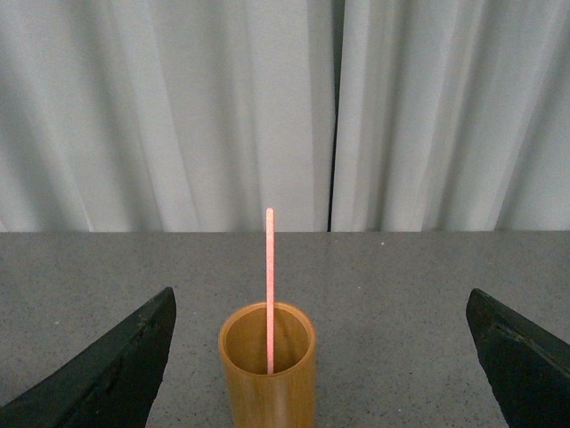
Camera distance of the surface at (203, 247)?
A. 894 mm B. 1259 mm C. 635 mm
C. 635 mm
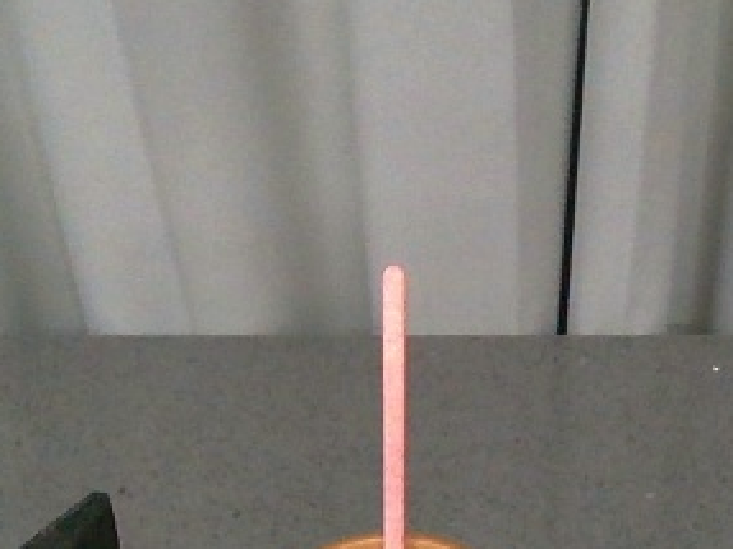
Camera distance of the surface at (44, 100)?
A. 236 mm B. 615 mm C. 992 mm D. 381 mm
B. 615 mm
